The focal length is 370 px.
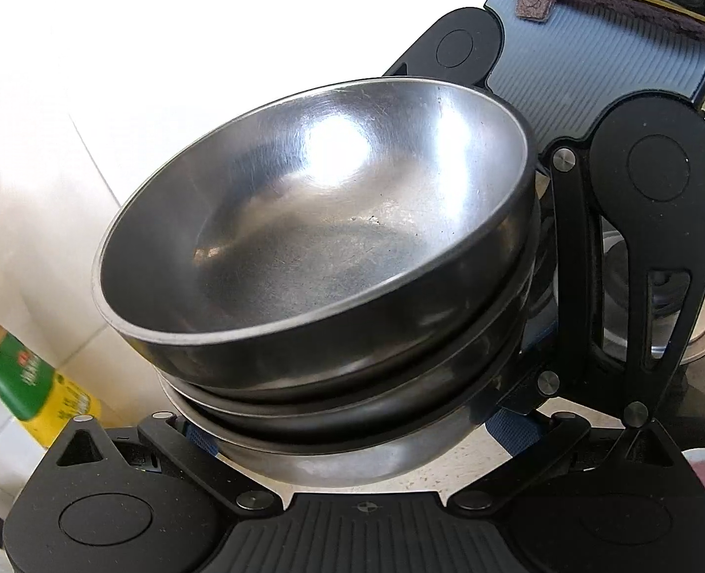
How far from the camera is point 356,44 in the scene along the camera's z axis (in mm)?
386

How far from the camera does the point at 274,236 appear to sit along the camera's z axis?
143 mm

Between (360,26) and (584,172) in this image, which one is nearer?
(584,172)

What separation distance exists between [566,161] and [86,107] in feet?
1.286

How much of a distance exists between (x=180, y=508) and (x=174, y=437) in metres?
0.028

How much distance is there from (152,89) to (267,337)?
0.370 meters

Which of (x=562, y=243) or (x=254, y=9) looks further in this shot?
(x=254, y=9)

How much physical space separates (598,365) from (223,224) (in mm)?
140

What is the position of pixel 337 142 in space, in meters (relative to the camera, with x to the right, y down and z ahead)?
(-0.006, -0.059, 0.143)

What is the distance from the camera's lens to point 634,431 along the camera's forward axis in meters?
0.069

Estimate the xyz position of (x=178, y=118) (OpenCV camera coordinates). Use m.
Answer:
(-0.179, -0.173, 0.321)

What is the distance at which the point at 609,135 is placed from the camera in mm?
71

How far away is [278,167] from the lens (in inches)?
5.79

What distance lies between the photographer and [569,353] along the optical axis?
0.088m

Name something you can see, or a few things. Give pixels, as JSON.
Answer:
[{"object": "white tiled wall", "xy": [47, 119]}]

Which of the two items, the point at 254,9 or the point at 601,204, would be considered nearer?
the point at 601,204

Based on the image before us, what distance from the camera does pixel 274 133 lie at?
0.143 metres

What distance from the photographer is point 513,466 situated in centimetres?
6.6
